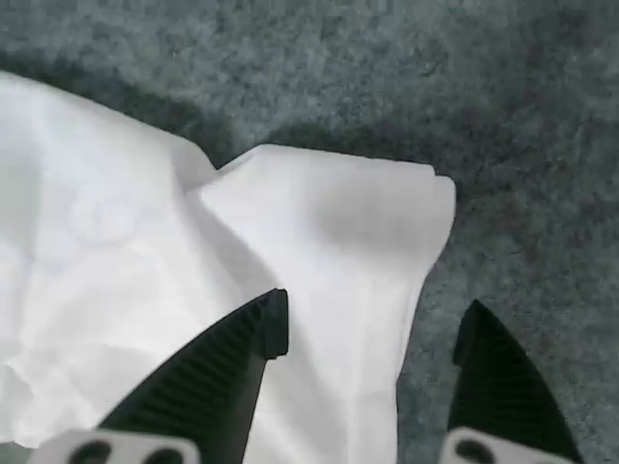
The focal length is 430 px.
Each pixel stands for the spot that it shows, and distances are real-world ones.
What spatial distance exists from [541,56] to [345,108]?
0.071 m

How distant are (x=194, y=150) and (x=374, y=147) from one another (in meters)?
0.065

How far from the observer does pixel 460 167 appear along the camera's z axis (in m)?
0.162

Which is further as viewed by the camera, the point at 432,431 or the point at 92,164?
the point at 432,431

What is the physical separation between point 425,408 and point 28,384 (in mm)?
162

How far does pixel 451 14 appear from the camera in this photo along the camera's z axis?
150 mm

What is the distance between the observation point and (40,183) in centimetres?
15.7

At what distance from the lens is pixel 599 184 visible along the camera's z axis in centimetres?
16.5

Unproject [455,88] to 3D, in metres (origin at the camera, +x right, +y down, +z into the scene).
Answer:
(0.048, -0.051, 0.155)

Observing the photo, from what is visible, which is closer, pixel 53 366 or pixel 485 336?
pixel 485 336

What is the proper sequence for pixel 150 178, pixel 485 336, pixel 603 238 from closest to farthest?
pixel 485 336, pixel 150 178, pixel 603 238

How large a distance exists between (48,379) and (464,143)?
0.185m

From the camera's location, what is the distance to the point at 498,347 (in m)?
0.104

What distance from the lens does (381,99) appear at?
0.155 metres

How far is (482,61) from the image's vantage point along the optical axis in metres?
0.153

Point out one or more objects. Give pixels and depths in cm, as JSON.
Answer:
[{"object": "folded white sleeve", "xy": [368, 233], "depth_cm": 15.1}]

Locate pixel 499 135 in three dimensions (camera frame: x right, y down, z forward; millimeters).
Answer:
(65, -35, 159)

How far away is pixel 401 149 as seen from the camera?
0.160m
